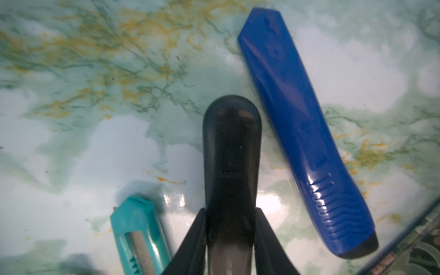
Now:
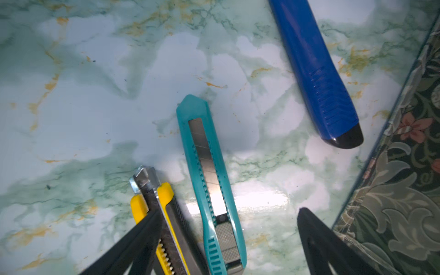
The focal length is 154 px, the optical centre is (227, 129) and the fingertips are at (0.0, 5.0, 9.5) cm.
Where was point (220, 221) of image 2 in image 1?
out of view
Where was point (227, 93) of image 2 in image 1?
[186, 190]
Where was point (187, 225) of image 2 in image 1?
out of view
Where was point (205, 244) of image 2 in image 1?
out of view
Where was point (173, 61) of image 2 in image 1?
[112, 151]
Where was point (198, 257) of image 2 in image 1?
out of view
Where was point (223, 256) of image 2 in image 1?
out of view
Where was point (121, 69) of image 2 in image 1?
[39, 158]
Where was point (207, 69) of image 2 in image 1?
[159, 162]
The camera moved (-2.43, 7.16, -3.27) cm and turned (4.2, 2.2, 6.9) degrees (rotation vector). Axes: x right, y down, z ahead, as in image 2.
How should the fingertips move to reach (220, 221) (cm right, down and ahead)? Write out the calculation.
Match in image 1: out of view, so can't triangulate
Estimated depth ~ 12.5 cm
Right of the camera ~ -0.6 cm
Down from the camera ~ 7.0 cm
From the fingertips = (right, down, depth) - fingertips = (-0.6, 7.0, 12.5) - (0.0, 5.0, 9.5) = (-0.6, 2.0, 3.0) cm
If I closed now, would that point be between the fingertips? no
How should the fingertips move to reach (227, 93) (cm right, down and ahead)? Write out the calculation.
Match in image 1: (186, 190)
Lens distortion: small
Without the rotation = (186, 190) rotated by (-4.2, -2.2, -6.9) degrees = (187, 209)
Parallax in y = 209 - 93 = 116 px
Pixels from centre = 209 - 129 = 80 px
Depth = (focal length * move down - pixels from centre * move ahead) / parallax = (154 * 7.16 - 80 * (-3.27)) / 116 = (1102.64 - (-261.6)) / 116 = 1364.24 / 116 = 11.8 cm
Right of the camera ~ 0.1 cm
Down from the camera ~ -2.5 cm
From the fingertips = (right, down, depth) - fingertips = (0.1, -2.5, 11.8) - (0.0, 5.0, 9.5) = (0.1, -7.5, 2.3) cm
If I closed now, would that point be between the fingertips? no
